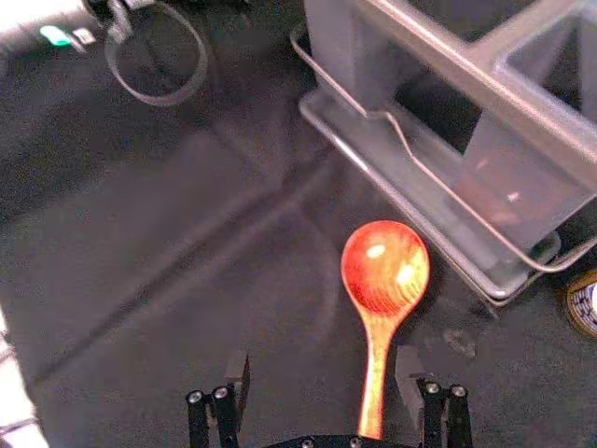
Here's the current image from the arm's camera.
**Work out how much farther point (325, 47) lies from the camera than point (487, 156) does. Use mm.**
~80 millimetres

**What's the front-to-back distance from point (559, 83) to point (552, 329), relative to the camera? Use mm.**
~72 millimetres

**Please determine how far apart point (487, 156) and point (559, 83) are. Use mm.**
~47 millimetres

